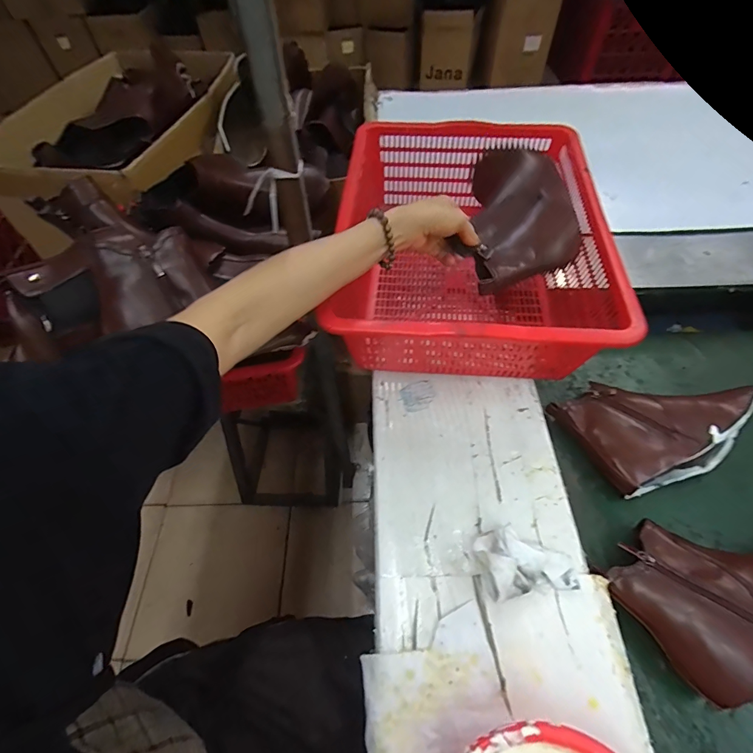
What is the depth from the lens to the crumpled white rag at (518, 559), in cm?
41.8
